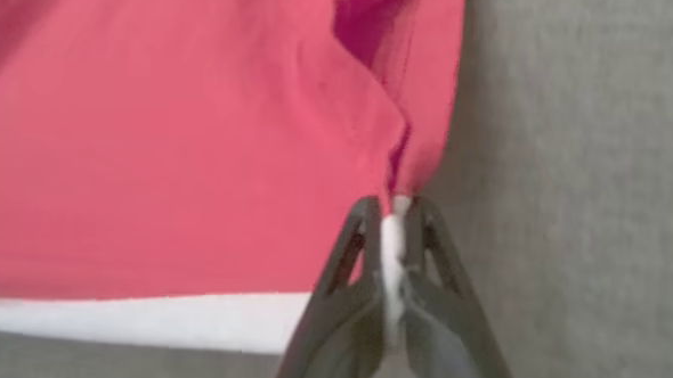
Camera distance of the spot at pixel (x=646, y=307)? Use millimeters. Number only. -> 108
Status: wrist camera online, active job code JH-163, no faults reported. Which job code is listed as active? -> JH-163
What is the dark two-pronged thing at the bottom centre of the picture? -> It is the gripper, with its two fingers meeting at the tips.
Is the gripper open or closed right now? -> The gripper looks closed, with its tips together on the fabric.
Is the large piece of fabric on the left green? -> No, that fabric is pinkish red with a white edge.
